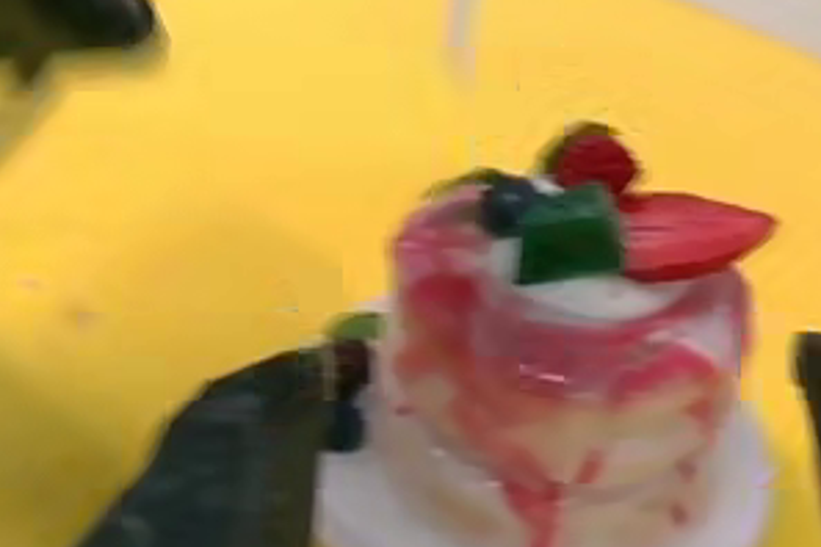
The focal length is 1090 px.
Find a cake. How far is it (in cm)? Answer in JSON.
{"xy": [565, 343], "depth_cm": 21.2}
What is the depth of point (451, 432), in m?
0.225
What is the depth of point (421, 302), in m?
0.226
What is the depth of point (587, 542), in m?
0.228
